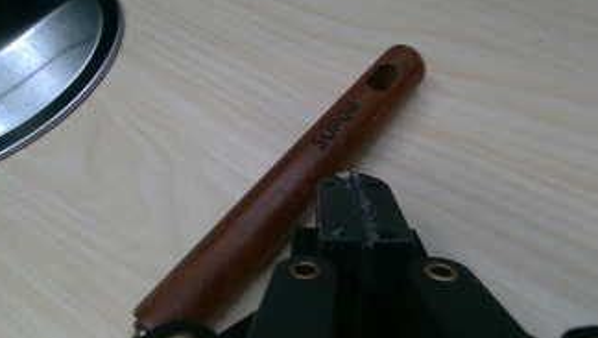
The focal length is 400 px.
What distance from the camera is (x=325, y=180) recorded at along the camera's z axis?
0.12 metres

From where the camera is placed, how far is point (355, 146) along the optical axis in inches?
5.15

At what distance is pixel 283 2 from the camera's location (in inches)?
7.58

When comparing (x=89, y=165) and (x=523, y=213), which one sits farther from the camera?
(x=89, y=165)

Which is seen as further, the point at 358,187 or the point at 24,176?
the point at 24,176

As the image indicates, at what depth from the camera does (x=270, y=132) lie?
0.15m

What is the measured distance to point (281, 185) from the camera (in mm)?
119

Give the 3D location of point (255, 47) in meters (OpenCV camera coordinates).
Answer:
(-0.019, -0.053, 0.177)

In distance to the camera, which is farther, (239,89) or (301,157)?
(239,89)

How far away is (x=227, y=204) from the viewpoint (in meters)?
0.13

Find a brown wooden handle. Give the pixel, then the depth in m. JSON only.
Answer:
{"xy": [288, 187], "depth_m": 0.119}

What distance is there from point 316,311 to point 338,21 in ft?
0.50

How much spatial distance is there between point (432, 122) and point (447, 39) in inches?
1.87

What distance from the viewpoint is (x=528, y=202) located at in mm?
126

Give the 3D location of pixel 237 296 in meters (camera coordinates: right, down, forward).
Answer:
(-0.018, 0.037, 0.116)

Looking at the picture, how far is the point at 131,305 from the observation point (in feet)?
0.39

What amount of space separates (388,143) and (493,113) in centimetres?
4.2
